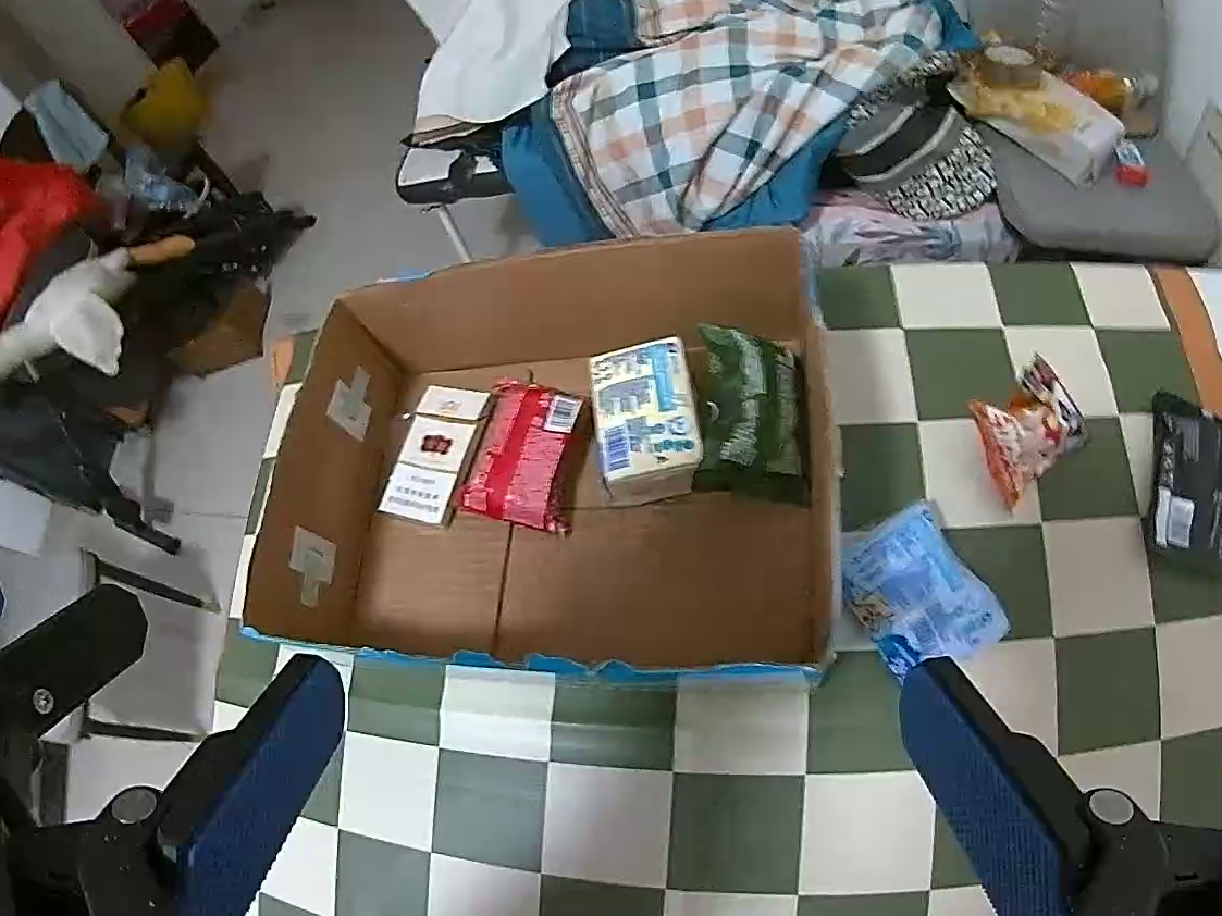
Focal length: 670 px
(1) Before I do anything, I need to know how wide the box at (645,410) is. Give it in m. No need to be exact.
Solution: 0.06 m, roughly.
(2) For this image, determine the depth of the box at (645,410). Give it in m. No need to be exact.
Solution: Roughly 0.41 m.
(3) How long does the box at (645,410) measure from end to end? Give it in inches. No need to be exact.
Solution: Estimated 4 in.
